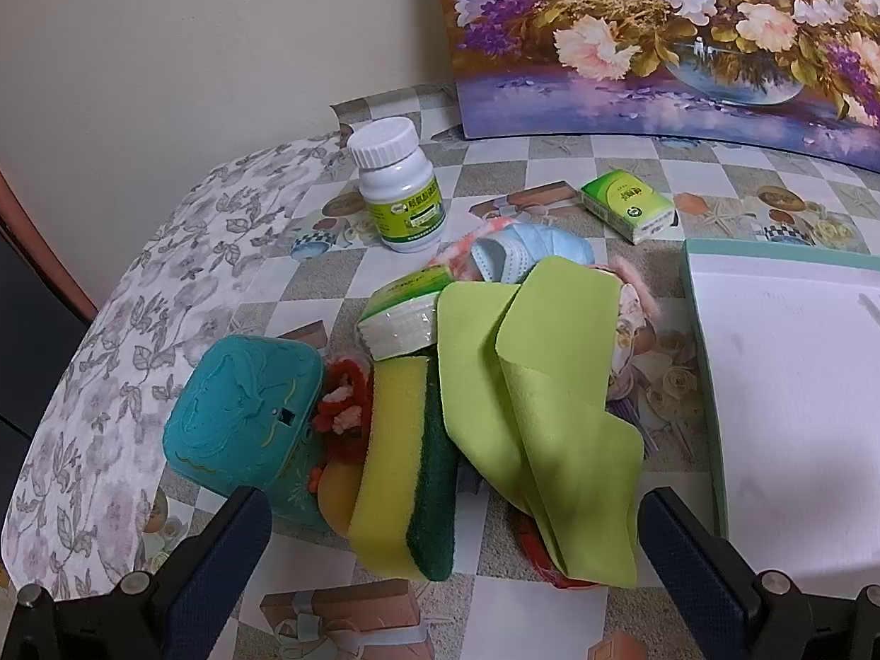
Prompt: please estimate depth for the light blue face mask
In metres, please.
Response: About 0.204 metres

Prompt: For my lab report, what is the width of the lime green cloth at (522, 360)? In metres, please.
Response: About 0.073 metres

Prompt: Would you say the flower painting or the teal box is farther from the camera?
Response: The flower painting

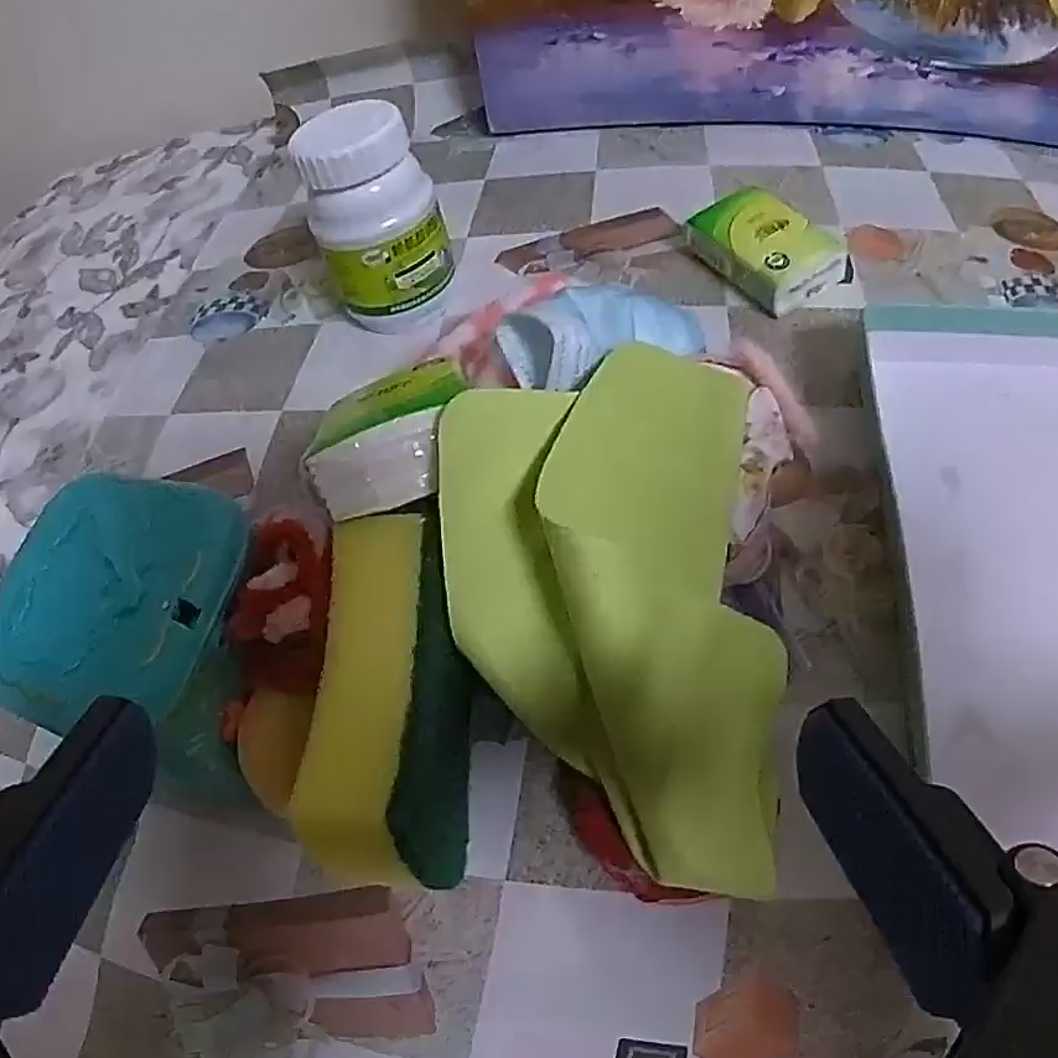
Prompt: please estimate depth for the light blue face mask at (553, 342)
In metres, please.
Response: About 0.216 metres

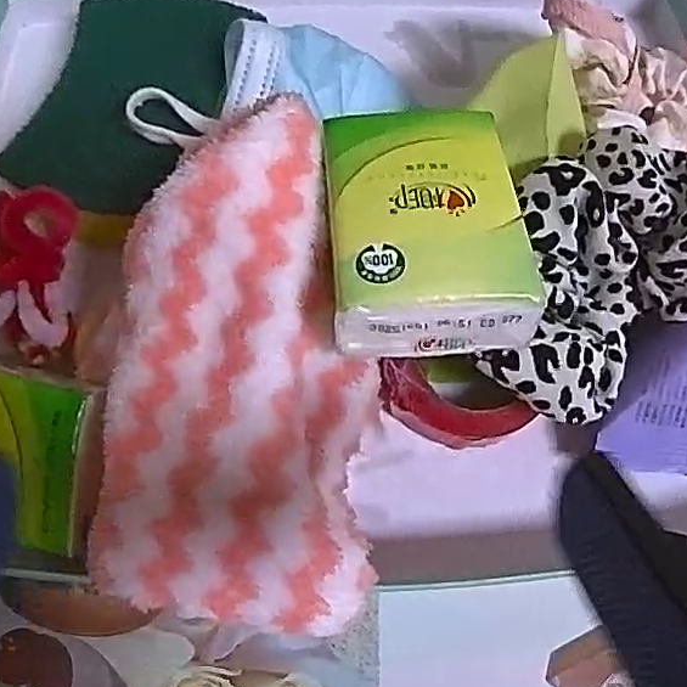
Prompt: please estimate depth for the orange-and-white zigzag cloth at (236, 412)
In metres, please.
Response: About 0.166 metres

